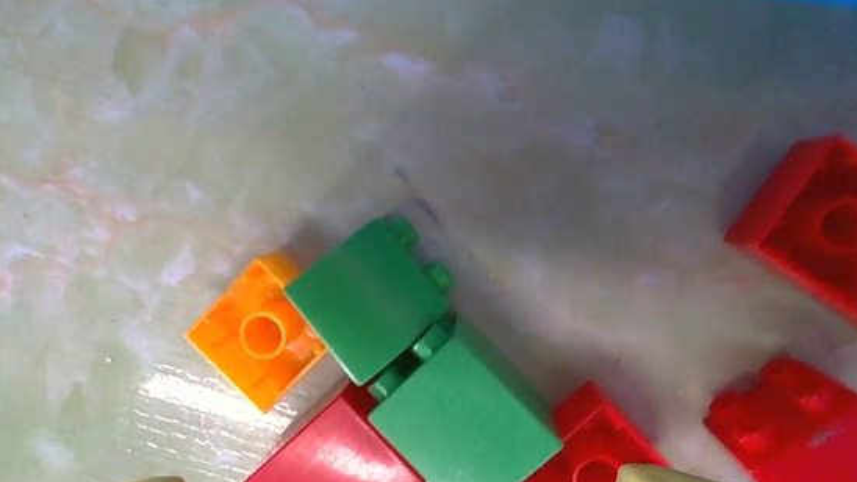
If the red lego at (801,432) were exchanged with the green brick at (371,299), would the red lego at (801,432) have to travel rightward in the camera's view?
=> no
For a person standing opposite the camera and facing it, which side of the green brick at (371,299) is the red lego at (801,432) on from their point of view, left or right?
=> left
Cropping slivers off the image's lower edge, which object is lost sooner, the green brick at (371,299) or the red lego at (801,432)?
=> the red lego
